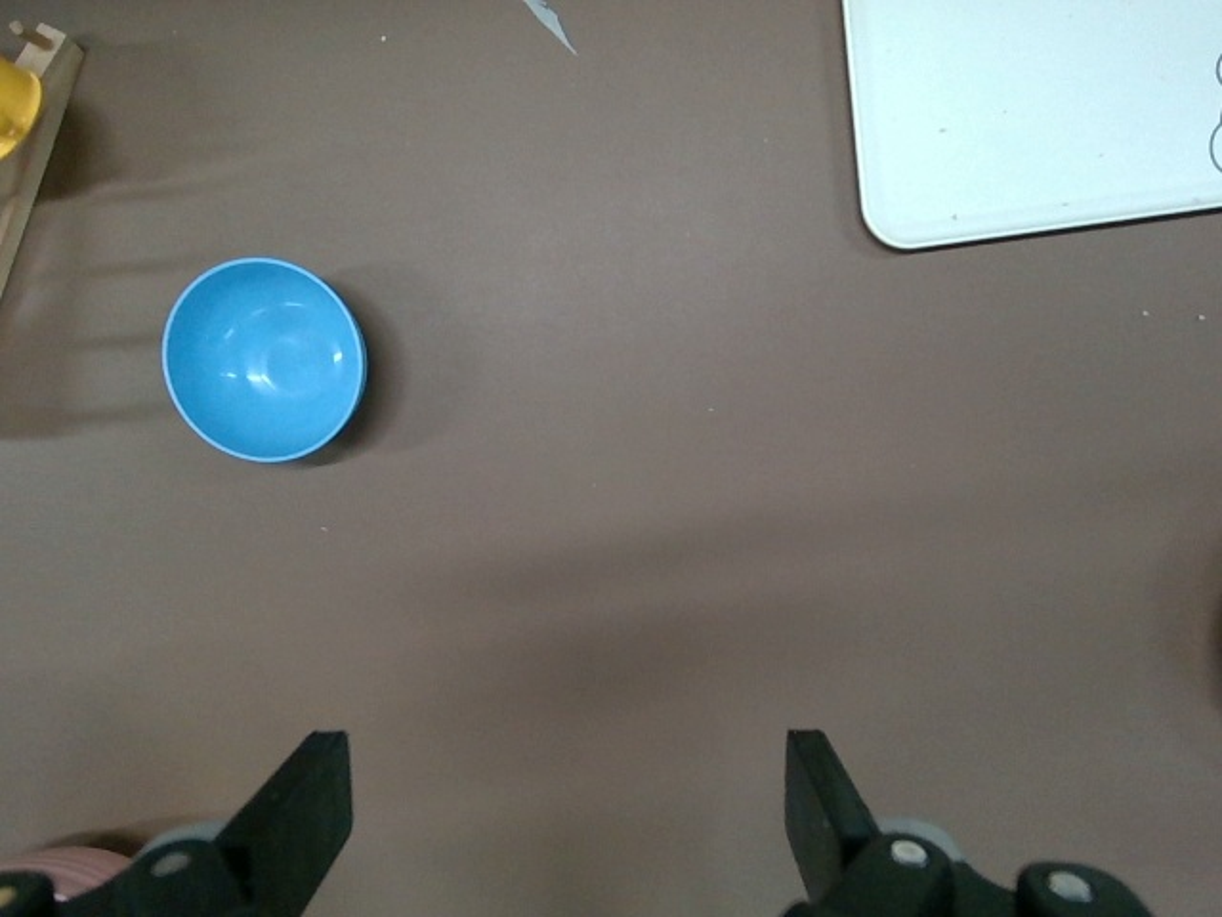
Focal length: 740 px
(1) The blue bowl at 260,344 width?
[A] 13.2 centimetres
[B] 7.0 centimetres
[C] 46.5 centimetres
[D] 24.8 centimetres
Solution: [A] 13.2 centimetres
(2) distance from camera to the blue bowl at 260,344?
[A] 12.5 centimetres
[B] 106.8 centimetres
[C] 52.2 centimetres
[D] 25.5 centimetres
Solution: [C] 52.2 centimetres
